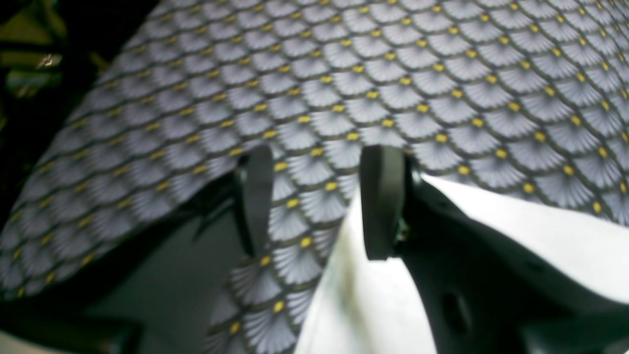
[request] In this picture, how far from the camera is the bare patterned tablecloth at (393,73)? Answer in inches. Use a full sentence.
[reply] The depth of the bare patterned tablecloth at (393,73) is 8.3 inches.
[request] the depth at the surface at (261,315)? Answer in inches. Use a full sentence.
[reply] By my estimate, the surface at (261,315) is 6.2 inches from the camera.
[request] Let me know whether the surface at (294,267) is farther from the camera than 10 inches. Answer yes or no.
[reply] no
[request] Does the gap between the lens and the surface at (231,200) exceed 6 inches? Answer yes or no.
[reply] no
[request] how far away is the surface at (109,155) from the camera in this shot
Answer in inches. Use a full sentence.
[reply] The surface at (109,155) appears at a camera distance of 8.1 inches.
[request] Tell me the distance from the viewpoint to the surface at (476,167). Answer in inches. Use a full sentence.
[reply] The range from the camera to the surface at (476,167) is 6.9 inches.
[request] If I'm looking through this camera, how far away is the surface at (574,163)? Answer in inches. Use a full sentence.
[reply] From where the picture was taken, the surface at (574,163) is about 6.7 inches away.
